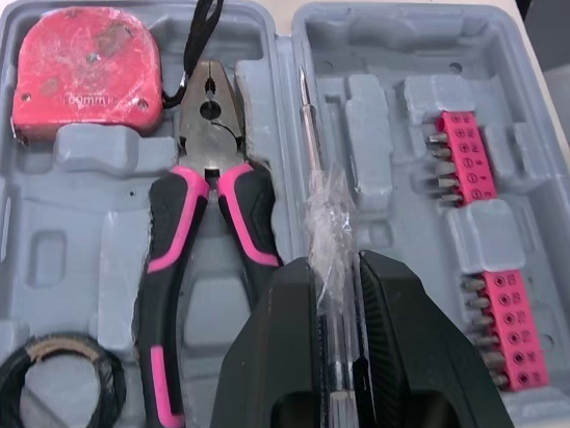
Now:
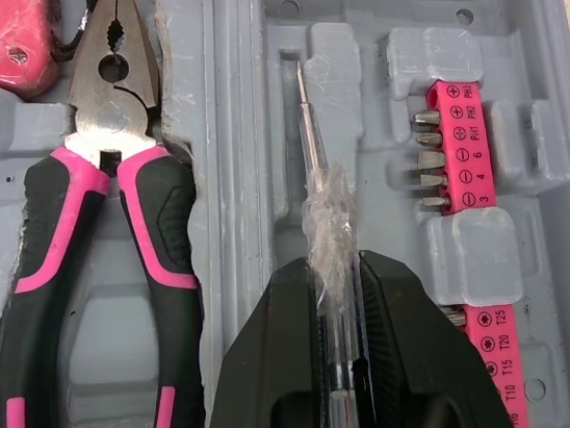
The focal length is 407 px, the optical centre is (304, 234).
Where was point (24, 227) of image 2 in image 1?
[151, 225]
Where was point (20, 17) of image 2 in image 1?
[144, 78]
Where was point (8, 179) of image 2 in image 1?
[132, 193]
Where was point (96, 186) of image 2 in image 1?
[204, 193]
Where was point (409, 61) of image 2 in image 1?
[421, 99]
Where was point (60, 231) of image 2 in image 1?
[182, 224]
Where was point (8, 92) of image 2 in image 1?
[133, 130]
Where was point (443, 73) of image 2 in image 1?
[447, 106]
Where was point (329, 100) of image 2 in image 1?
[366, 128]
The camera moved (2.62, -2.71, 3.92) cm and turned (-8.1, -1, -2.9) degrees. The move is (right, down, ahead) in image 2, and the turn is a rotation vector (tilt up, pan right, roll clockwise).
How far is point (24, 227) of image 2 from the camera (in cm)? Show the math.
In image 1: (151, 225)
Lens distortion: small
With the camera's turn undone = (151, 225) rotated by (8.1, 1, 2.9) degrees = (159, 159)
Disparity in x = 159 - 24 = 135 px
Pixels from centre = 159 - 304 = -145 px
Depth = (focal length * move right - pixels from centre * move ahead) / disparity = (407 * 2.62 - (-145) * 3.92) / 135 = (1066.34 - (-568.4)) / 135 = 1634.74 / 135 = 12.1 cm
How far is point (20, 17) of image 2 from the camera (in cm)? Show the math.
In image 1: (144, 78)
Lens distortion: small
With the camera's turn undone = (144, 78) rotated by (8.1, 1, 2.9) degrees = (151, 1)
Disparity in x = 151 - 20 = 131 px
Pixels from centre = 151 - 304 = -153 px
Depth = (focal length * move right - pixels from centre * move ahead) / disparity = (407 * 2.62 - (-153) * 3.92) / 131 = (1066.34 - (-599.76)) / 131 = 1666.1 / 131 = 12.7 cm
